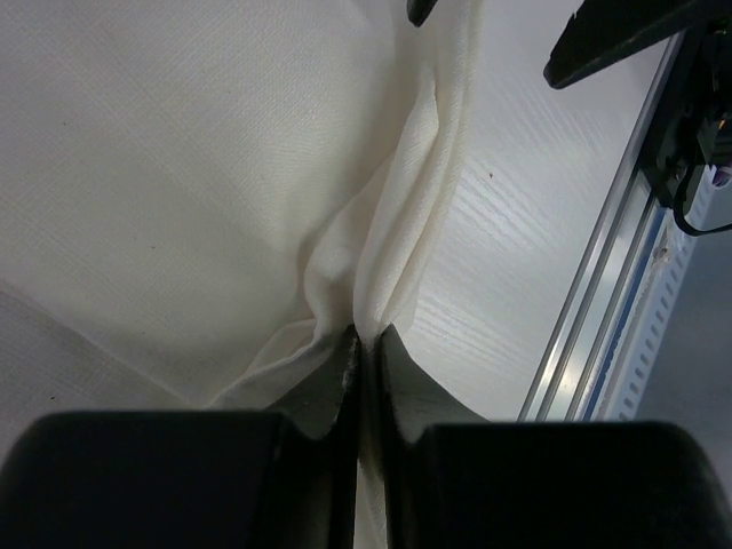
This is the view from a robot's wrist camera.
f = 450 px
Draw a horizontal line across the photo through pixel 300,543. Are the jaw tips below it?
No.

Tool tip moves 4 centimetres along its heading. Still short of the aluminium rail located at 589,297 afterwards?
Yes.

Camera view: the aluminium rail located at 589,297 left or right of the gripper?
For alignment with the aluminium rail located at 589,297, the direction of travel is right.

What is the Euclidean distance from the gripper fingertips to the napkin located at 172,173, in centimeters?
The Euclidean distance from the gripper fingertips to the napkin located at 172,173 is 7.6 centimetres.

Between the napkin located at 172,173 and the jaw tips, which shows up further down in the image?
In the image, the jaw tips appear further down.

